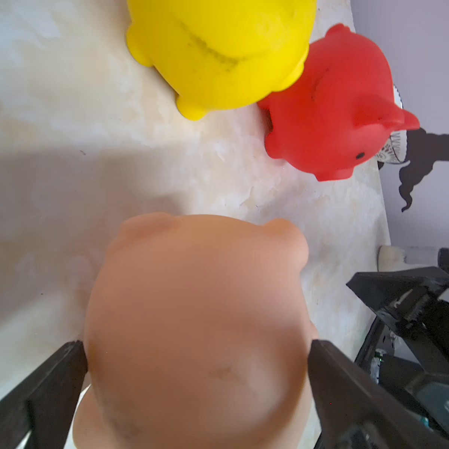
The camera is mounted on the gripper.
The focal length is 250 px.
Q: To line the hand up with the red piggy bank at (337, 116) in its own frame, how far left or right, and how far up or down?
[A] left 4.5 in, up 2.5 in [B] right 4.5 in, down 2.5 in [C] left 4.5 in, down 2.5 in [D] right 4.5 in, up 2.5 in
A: [D]
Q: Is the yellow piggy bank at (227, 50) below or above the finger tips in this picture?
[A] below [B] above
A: [B]
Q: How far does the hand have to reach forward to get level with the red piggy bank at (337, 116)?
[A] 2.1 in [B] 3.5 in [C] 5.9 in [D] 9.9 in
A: [C]
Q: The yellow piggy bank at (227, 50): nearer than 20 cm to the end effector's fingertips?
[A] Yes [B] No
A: [A]
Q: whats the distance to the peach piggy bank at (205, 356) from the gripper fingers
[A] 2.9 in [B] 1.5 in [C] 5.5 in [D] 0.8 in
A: [D]
